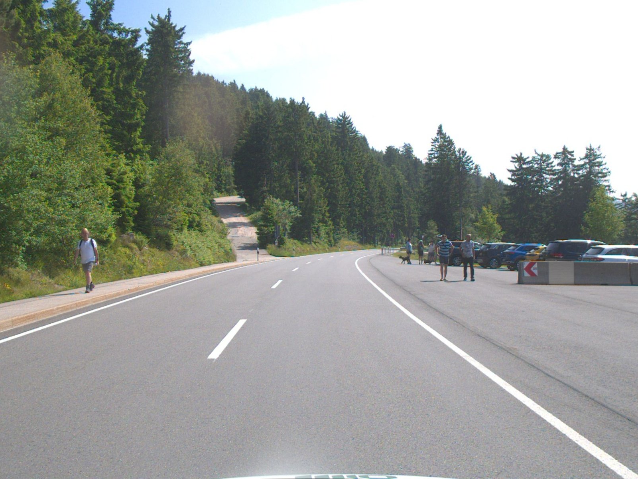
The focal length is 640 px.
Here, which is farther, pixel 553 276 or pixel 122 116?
pixel 122 116

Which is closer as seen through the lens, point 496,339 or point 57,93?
point 496,339

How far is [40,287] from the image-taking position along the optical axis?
62.0ft

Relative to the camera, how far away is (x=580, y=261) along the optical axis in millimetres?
23688

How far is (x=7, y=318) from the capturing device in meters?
11.3

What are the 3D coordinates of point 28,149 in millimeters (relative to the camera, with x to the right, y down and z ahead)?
(-8636, -2547, 19013)

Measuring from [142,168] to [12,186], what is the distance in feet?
82.8

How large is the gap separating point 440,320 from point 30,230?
12.5 m

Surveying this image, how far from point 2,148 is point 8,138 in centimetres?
105

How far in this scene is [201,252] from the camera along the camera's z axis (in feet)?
140

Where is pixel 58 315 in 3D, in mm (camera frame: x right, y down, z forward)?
(-5252, 1447, 12905)

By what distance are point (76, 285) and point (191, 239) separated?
23.4 meters

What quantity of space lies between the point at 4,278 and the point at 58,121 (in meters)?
7.25

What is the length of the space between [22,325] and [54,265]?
11.6 meters

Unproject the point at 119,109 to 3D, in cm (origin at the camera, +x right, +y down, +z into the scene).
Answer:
(-1138, -707, 3658)

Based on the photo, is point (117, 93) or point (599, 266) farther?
point (117, 93)

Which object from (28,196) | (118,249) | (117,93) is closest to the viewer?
(28,196)

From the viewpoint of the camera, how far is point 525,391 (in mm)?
6731

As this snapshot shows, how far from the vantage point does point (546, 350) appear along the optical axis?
9.09m

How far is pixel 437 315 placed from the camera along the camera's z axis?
43.6ft

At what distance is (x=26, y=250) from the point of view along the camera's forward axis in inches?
776

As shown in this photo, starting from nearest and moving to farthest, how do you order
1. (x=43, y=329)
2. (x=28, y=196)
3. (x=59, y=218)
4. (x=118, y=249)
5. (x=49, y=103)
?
(x=43, y=329)
(x=28, y=196)
(x=49, y=103)
(x=59, y=218)
(x=118, y=249)

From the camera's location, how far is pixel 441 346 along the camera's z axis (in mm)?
9506
